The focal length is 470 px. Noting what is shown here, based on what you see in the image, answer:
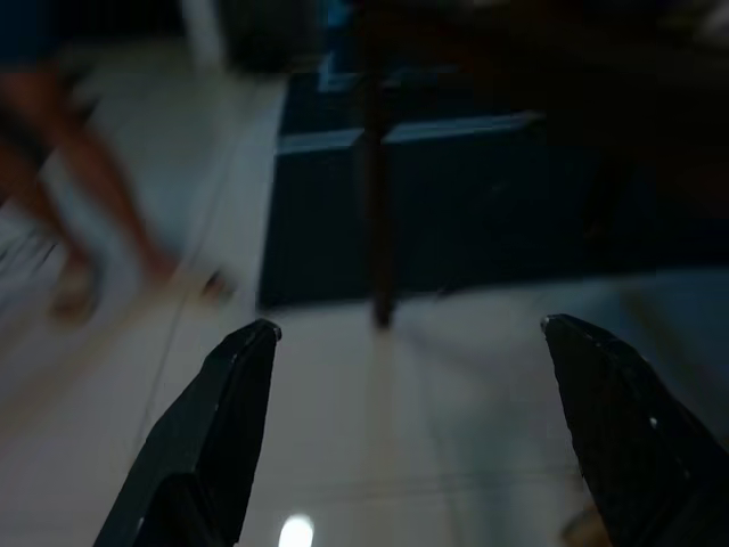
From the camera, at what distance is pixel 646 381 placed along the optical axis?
79mm

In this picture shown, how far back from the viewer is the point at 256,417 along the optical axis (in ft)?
0.310

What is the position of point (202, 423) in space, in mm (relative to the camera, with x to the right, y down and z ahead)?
(-26, 24, 73)

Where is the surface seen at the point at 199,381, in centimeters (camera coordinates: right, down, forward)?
(-3.0, 1.9, 8.3)

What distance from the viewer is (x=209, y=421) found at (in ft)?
0.241

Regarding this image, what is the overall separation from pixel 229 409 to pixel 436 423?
2.829 feet

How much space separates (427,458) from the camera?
84.5 cm

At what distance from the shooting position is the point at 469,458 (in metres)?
0.843

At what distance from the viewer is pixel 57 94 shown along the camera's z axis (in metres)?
0.969

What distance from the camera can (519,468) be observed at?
0.830 m

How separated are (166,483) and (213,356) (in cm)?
2.9

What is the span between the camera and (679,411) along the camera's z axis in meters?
0.074

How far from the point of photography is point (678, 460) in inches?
2.61

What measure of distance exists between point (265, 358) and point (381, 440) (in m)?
0.822

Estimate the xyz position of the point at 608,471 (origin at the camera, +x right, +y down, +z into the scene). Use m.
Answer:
(0.044, 0.036, 0.084)
